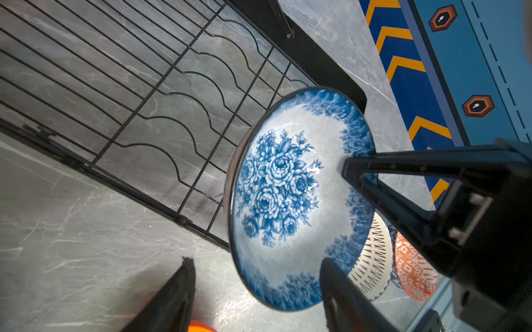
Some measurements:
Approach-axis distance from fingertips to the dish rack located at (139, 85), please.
~0.176 m.
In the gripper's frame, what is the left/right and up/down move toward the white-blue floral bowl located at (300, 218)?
Right: 0.035 m, then down: 0.020 m.
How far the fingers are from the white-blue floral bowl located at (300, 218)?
~0.070 m.
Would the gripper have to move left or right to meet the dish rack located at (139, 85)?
Left.
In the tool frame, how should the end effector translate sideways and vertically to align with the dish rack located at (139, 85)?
Left: 0.139 m, then up: 0.065 m.
